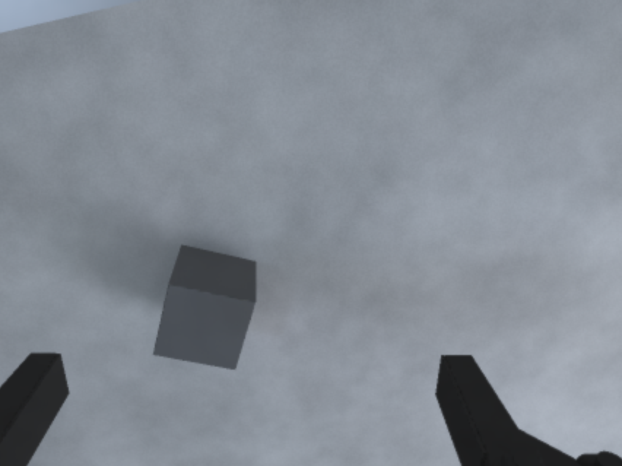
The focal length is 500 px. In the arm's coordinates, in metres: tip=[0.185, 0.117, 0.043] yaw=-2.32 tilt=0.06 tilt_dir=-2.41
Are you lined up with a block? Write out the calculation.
Block: pixel (208, 308)
Going straight down, the gripper lands at: (255, 210)
Gap right in the picture ≈ -0.019 m
Gap up in the picture ≈ -0.028 m
Picture right, in the arm's axes = (cos(yaw), sin(yaw)) = (cos(-2.32), sin(-2.32)) = (-0.681, -0.732)
Picture up, in the arm's axes = (-sin(yaw), cos(yaw)) = (0.732, -0.681)
Move = gap right · picture right + gap up · picture up = -0.019 · (-0.681, -0.732) + (-0.028) · (0.732, -0.681) = (-0.008, 0.033) m
Goal = tip + move = (0.185, 0.117) + (-0.008, 0.033) = (0.177, 0.150) m
Length of the move = √((-0.008)² + 0.033²) = 0.034 m
Lined up (within 0.02 m)? 0.034 ≥ 0.02, so no
